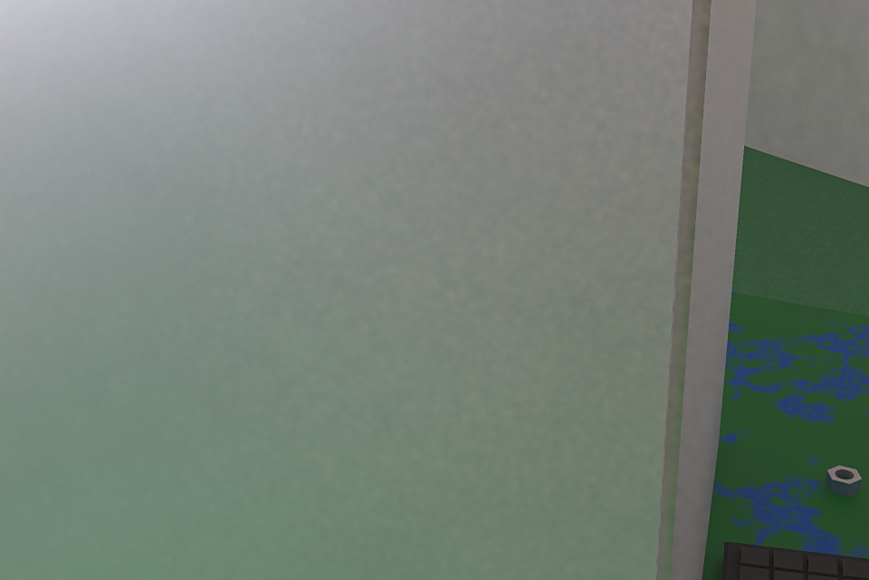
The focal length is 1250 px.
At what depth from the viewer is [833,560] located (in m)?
0.73

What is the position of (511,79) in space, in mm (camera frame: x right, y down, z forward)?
(17, -47, 278)

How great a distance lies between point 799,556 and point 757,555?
0.080ft

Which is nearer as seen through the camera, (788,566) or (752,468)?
(788,566)

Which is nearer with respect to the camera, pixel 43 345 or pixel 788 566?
pixel 43 345

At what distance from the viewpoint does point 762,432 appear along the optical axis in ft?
2.92

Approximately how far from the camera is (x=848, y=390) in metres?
0.94

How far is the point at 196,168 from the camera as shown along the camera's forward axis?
1.010ft

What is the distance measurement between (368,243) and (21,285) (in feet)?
0.33

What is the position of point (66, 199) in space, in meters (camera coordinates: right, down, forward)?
(-0.094, -0.023, 0.322)

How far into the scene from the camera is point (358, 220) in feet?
0.99

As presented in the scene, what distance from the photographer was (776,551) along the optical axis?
2.412 feet

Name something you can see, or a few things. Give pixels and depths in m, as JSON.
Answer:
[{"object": "nut", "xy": [844, 480], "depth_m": 0.813}]

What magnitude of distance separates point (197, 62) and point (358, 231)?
55 millimetres

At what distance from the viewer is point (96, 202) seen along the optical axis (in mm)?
320

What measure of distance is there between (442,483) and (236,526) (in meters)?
0.06

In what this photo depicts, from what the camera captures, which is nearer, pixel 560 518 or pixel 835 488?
pixel 560 518

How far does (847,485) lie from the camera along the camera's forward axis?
0.81 meters
